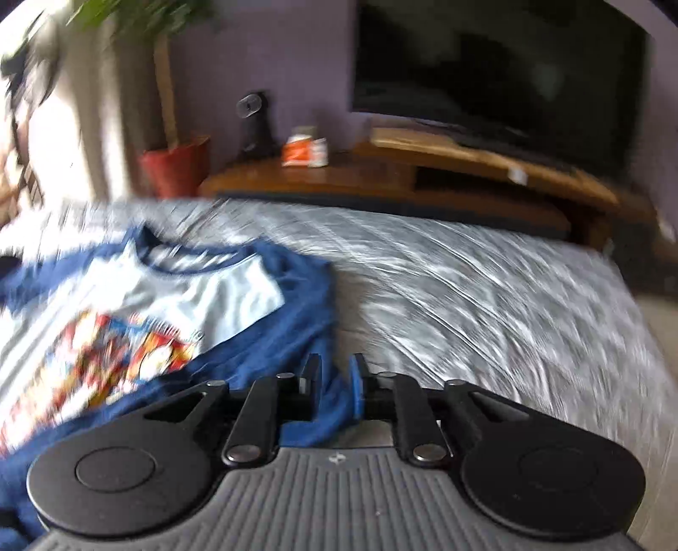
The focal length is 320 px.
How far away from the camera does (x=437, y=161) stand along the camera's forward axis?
0.73 meters

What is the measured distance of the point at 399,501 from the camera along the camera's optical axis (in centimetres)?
4.4

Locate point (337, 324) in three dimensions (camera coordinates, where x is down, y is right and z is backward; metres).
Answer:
(0.028, 0.001, -0.239)

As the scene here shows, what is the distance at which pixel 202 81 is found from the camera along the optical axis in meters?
0.98

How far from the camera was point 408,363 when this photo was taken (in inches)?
8.37

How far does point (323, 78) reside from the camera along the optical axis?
0.97 m

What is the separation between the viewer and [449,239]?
13.40 inches

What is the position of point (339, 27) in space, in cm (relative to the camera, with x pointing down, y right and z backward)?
(-93.3, 1.4, -84.4)

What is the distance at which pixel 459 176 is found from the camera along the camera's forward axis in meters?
0.83

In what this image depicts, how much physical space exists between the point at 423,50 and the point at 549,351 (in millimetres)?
845

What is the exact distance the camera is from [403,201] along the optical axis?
2.612 ft

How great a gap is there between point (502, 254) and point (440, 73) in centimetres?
69.4

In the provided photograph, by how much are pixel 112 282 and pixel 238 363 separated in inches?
7.47

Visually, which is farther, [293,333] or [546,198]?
[546,198]

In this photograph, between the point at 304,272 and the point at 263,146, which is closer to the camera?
the point at 304,272

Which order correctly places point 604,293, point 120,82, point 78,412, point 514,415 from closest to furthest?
point 514,415 < point 78,412 < point 604,293 < point 120,82

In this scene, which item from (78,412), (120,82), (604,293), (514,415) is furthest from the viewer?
(120,82)

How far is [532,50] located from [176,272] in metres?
1.04

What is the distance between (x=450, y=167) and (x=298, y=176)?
0.42 metres

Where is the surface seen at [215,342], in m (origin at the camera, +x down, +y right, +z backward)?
(0.039, -0.088, -0.216)

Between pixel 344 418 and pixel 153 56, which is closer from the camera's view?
pixel 344 418

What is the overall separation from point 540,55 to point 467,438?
1057 mm

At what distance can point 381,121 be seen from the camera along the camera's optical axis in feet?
3.37
